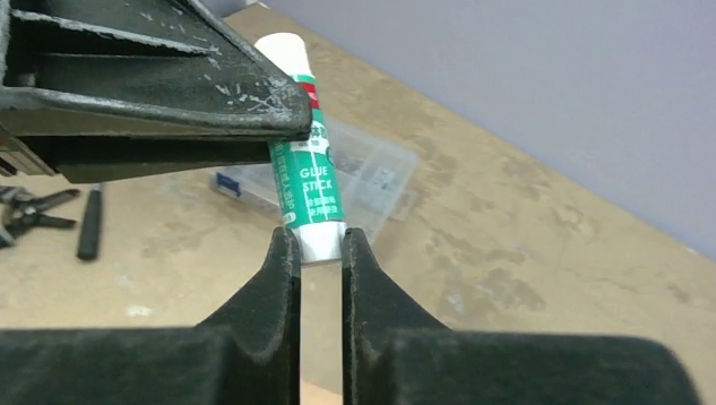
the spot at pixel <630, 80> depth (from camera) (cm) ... 51
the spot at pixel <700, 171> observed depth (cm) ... 52
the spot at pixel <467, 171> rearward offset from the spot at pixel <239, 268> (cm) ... 12
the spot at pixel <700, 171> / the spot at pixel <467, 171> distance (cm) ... 23
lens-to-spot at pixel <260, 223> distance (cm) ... 51
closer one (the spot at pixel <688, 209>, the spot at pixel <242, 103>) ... spot at pixel <242, 103>
